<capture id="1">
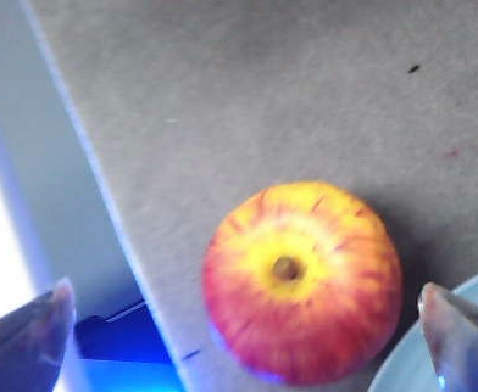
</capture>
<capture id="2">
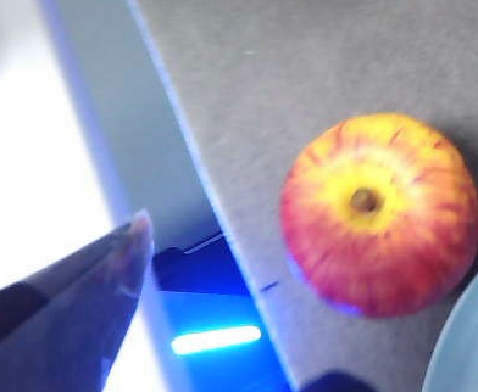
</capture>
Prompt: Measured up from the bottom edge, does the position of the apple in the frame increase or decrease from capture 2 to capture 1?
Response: decrease

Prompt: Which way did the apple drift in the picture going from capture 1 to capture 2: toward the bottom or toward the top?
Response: toward the top

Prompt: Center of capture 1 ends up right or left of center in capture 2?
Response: right

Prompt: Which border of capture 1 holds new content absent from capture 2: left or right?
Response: right

